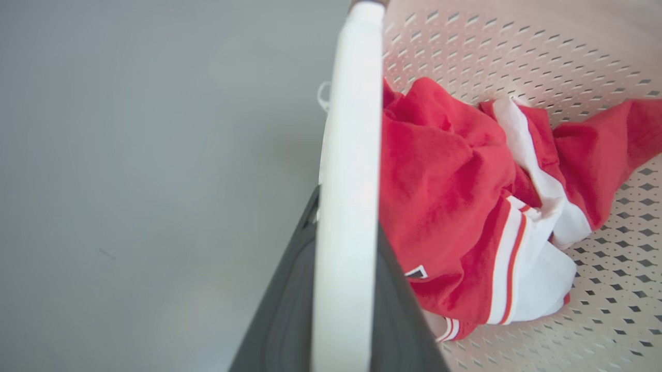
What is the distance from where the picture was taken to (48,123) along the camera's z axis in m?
0.218
